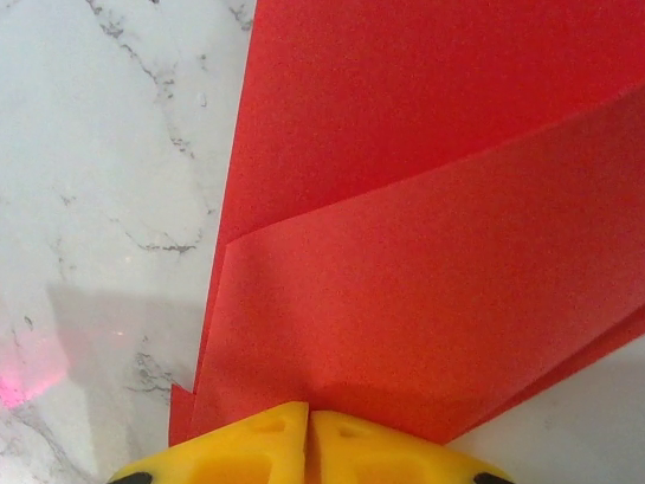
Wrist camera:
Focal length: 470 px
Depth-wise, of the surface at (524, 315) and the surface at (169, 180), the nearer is the surface at (524, 315).
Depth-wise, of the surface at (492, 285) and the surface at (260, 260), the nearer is the surface at (492, 285).
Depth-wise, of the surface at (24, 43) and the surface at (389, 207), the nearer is the surface at (389, 207).
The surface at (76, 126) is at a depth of 109 mm.
